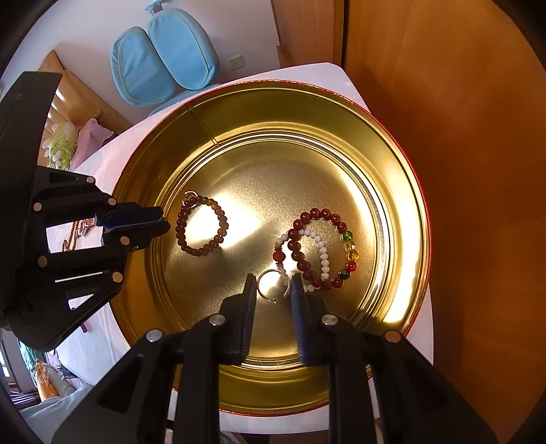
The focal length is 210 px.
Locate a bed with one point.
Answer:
(98, 104)

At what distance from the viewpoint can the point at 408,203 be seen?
0.441ft

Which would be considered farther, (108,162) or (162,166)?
(108,162)

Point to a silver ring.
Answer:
(271, 285)

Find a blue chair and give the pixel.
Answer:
[163, 55]

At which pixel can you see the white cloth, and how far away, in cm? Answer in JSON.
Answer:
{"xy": [102, 164], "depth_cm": 29.1}

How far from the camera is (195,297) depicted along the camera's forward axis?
0.20 metres

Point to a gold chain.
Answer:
(73, 235)

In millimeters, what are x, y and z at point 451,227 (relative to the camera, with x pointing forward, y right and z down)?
(192, 219, 0)

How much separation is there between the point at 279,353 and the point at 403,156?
0.20 meters

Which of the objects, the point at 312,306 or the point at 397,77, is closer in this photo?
the point at 312,306

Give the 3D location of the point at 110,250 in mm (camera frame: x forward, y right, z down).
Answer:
(100, -103, 14)

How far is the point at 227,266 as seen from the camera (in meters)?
0.21

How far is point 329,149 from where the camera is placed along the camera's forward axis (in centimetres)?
20.1

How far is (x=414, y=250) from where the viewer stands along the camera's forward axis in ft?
0.42

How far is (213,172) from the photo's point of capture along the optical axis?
227 mm

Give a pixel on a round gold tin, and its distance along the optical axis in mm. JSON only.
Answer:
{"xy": [403, 191], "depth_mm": 140}

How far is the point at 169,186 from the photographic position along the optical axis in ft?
0.73

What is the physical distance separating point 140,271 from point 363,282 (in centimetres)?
23.2

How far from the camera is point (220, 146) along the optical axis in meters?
0.23

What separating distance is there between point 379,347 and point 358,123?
0.529 feet

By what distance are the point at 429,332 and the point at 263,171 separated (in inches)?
10.18
